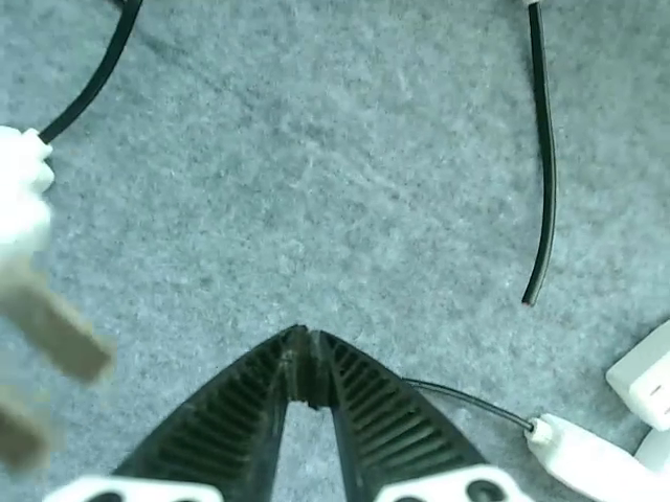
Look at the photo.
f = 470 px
Query: Give me the depth of the spot at (635, 380). In millimeters, please. Tell me briefly.
Result: Around 210 millimetres.
Query: depth of the spot at (159, 155)
In millimeters, please. Answer in a sentence.
Result: The depth is 207 millimetres.
Query: distance camera the spot at (266, 24)
In millimeters, please. Tell me briefly.
Result: Estimated at 204 millimetres.
